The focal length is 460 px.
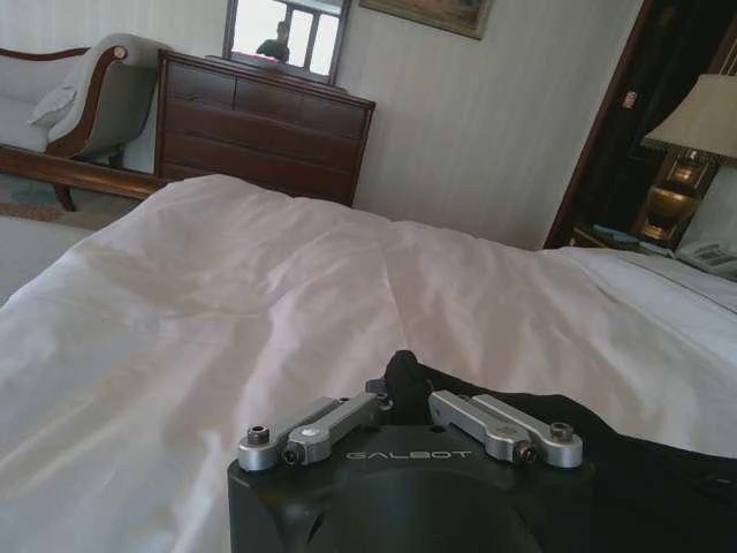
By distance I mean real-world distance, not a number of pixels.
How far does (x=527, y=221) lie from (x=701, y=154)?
1.494 meters

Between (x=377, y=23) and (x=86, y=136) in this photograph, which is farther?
(x=377, y=23)

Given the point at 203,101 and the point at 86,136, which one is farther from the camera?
the point at 203,101

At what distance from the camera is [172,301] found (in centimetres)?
58.3

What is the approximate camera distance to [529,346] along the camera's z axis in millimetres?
716

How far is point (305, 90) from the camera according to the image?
2459mm

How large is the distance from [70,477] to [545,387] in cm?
53.5

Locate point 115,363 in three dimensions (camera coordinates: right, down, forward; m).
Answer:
(-0.249, 0.079, 0.440)

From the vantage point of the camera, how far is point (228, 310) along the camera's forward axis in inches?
23.93

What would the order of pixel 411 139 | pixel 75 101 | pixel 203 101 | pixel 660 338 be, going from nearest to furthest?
1. pixel 660 338
2. pixel 75 101
3. pixel 203 101
4. pixel 411 139

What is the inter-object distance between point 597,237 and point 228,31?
233.0 cm

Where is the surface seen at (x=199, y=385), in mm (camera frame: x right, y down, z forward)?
(-169, 101, 448)

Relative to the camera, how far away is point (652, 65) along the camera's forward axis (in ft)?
9.340

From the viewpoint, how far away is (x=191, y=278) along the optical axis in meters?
0.672

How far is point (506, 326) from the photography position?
2.509ft

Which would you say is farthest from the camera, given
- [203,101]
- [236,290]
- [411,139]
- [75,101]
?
[411,139]

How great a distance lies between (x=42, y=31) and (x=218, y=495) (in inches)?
131.46

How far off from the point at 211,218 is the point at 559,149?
2.936m

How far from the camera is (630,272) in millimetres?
1163

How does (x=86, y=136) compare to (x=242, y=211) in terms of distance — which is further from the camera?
(x=86, y=136)

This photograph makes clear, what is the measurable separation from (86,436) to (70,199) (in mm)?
2558

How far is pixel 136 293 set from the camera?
0.562 metres

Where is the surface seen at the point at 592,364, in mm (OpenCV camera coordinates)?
(348, 128, 710)
